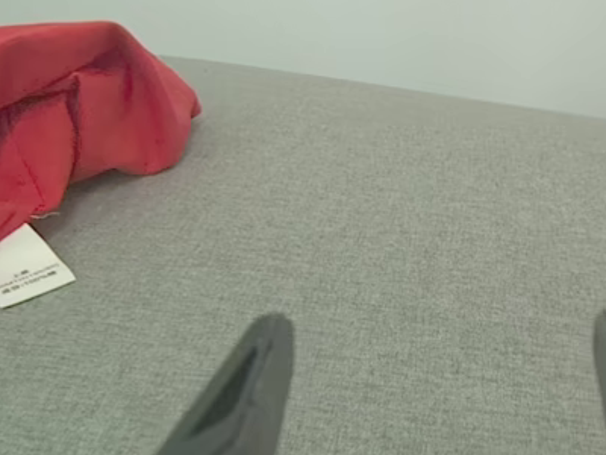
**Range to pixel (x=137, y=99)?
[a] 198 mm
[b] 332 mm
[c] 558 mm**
b

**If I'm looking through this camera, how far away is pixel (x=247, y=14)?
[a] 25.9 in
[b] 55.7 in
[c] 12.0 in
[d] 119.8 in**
a

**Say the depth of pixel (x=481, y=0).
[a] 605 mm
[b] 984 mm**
a

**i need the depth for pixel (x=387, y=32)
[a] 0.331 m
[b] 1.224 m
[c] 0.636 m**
c

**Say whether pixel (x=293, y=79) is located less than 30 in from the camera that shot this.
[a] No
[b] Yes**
b

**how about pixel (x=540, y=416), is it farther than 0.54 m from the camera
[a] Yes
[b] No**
b

